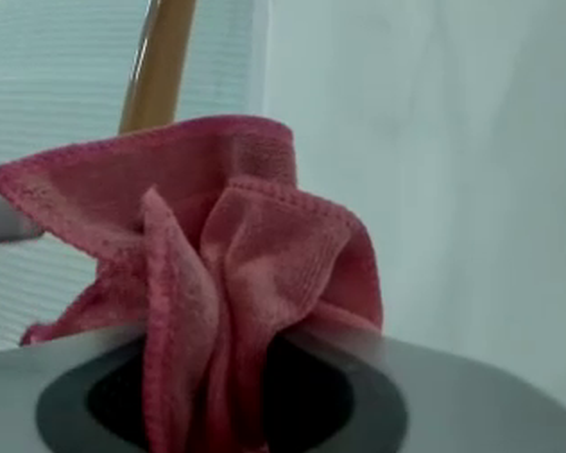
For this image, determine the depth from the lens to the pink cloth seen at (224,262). 3.8 inches
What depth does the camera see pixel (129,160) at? 3.5 inches
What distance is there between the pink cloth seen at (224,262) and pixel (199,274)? 0.5 inches
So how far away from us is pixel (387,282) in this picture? 17.8 inches
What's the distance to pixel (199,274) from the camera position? 3.5 inches
